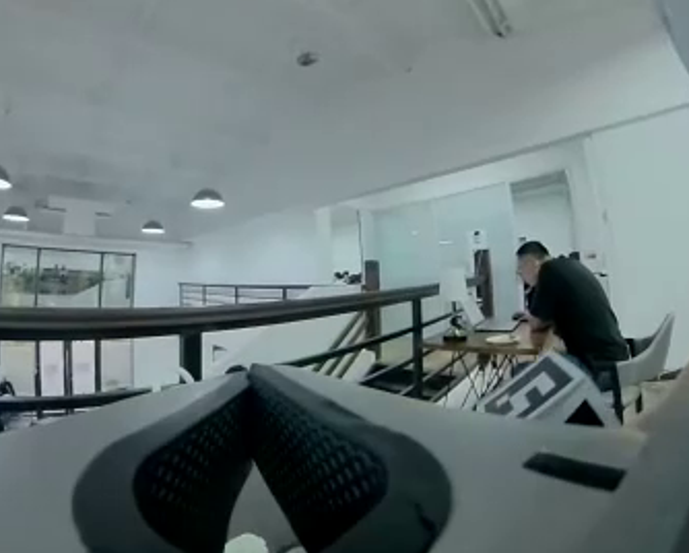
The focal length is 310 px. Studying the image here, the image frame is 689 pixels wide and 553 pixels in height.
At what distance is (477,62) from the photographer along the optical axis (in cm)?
280.8

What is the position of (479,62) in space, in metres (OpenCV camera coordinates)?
(1.543, -2.120, 2.800)

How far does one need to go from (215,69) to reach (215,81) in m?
0.24

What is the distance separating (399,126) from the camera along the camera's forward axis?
347.2 centimetres

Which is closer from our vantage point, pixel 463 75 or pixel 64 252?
pixel 463 75

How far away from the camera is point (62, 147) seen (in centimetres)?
349.2

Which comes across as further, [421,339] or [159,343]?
[159,343]

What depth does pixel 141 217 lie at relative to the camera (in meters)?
5.79

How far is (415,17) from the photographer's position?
2543mm

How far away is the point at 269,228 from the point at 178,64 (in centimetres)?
308.1

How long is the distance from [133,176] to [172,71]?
3299mm

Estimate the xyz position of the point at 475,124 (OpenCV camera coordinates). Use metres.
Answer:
(1.419, -1.487, 2.989)

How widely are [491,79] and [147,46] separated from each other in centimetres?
367.7

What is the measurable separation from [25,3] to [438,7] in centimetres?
403.9

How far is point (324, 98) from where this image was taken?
3911 millimetres

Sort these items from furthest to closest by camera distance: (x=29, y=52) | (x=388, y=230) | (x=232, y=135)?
(x=388, y=230) > (x=232, y=135) > (x=29, y=52)

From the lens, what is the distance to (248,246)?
5.60 m

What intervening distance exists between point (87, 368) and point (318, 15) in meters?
8.99

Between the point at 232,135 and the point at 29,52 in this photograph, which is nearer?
the point at 29,52

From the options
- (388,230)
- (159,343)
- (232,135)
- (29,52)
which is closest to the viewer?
(29,52)

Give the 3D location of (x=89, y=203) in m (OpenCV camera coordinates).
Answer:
(-4.960, -1.297, 4.649)

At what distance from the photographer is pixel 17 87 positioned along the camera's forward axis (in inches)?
78.13

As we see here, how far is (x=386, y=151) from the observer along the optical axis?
3.62m
